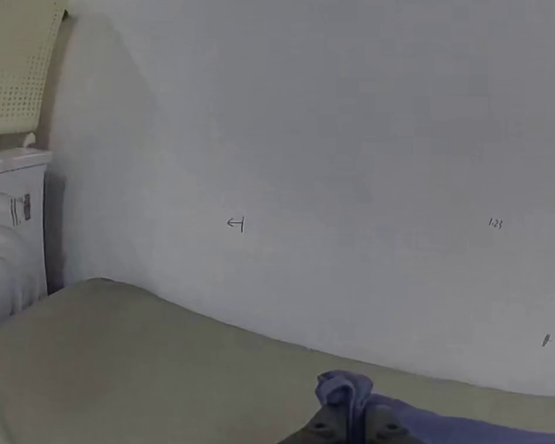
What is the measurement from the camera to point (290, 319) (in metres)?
0.888

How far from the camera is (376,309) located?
2.722 ft

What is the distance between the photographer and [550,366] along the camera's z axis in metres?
0.737

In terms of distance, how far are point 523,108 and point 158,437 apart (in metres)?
1.062

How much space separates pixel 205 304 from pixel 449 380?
74.4cm

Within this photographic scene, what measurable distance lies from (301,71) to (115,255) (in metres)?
0.749

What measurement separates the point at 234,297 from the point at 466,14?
3.166ft

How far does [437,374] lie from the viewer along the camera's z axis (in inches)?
32.43

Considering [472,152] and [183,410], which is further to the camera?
[472,152]

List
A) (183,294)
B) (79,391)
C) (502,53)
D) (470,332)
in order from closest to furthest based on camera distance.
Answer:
1. (79,391)
2. (502,53)
3. (470,332)
4. (183,294)

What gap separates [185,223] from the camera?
907 mm

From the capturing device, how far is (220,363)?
0.712 m

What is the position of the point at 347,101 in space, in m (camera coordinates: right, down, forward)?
(0.154, -0.291, 0.755)

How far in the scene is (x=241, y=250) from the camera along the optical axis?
0.883 metres

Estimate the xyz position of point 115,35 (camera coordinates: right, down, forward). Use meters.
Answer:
(-0.511, -0.562, 0.857)

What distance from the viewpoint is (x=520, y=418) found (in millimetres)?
615

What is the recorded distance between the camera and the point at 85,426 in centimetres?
44.6

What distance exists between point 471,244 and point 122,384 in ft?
2.839

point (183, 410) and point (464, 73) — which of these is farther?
point (464, 73)

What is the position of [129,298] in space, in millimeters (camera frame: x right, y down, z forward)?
(-422, 198, 877)

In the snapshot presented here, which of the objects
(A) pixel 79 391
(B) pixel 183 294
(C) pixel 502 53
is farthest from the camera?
(B) pixel 183 294

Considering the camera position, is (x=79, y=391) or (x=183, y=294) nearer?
(x=79, y=391)

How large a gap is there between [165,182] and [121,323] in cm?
38.2
